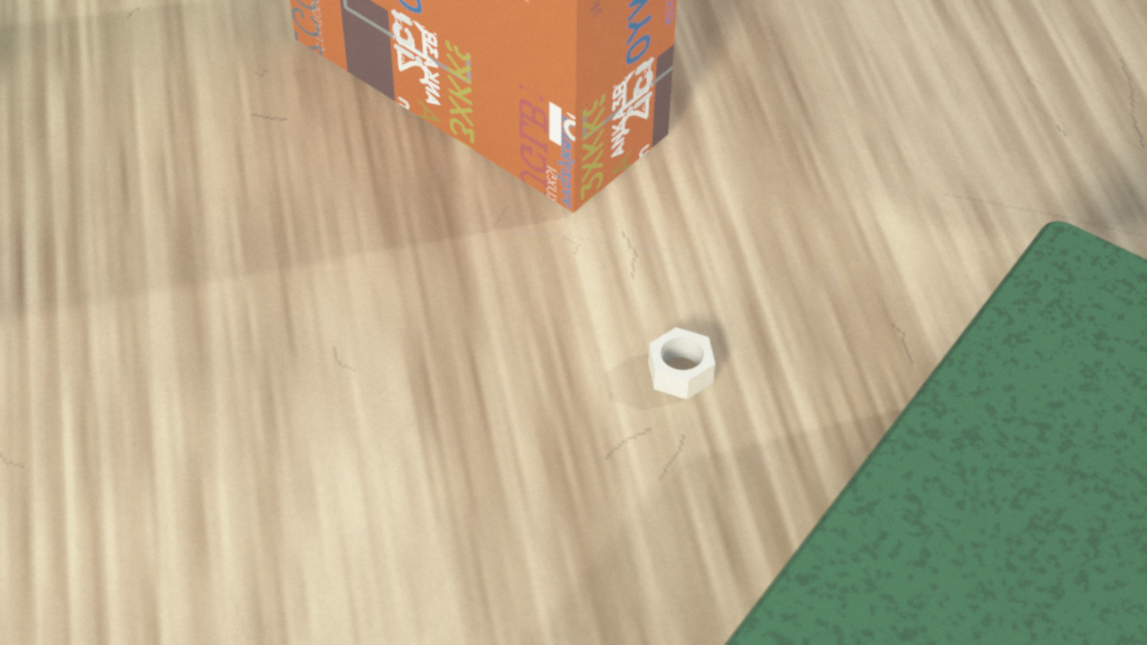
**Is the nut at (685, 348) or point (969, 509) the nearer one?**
Point (969, 509) is in front.

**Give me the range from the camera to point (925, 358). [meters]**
Looks like 0.318 m.

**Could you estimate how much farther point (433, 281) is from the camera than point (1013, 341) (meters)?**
Around 0.058 m deeper.

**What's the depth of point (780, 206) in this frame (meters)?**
I'd estimate 0.340 m.

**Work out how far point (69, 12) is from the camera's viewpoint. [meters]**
The camera is 0.372 m from point (69, 12).

